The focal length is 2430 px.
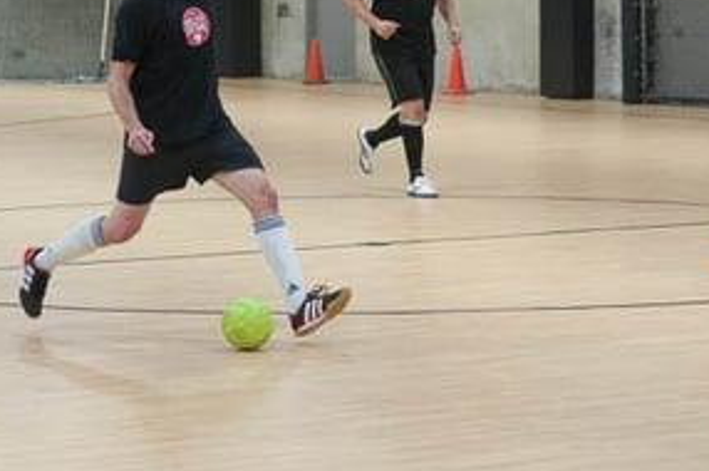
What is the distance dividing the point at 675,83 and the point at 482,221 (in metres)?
12.8

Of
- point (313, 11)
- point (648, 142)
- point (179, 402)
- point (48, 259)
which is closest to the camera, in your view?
point (179, 402)

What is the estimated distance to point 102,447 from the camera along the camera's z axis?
894cm

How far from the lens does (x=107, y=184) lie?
19.5m

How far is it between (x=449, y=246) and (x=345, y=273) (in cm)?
140

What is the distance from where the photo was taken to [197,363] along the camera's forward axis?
1090cm

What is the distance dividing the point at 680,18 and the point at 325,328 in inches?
691

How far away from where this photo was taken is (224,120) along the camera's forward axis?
11461 millimetres

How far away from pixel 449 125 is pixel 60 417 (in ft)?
54.1

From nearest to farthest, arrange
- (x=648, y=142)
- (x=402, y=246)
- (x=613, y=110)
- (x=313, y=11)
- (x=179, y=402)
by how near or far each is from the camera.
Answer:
(x=179, y=402) < (x=402, y=246) < (x=648, y=142) < (x=613, y=110) < (x=313, y=11)

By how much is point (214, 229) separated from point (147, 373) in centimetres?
571

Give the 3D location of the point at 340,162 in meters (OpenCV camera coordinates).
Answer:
(-0.12, -0.64, 21.38)

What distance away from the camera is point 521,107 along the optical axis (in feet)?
93.8

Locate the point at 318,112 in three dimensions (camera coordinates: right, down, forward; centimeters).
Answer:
(-41, -141, 2775)

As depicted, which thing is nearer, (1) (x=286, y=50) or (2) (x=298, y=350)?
(2) (x=298, y=350)

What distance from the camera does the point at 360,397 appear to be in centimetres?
998

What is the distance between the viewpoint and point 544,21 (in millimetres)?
29994

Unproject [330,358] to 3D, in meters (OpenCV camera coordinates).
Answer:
(-0.11, 0.56, 11.02)

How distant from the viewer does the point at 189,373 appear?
34.9 ft

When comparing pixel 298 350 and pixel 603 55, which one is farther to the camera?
pixel 603 55

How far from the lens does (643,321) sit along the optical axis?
39.8 feet

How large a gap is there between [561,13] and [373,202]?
12.2 meters

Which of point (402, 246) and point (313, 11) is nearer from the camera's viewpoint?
point (402, 246)
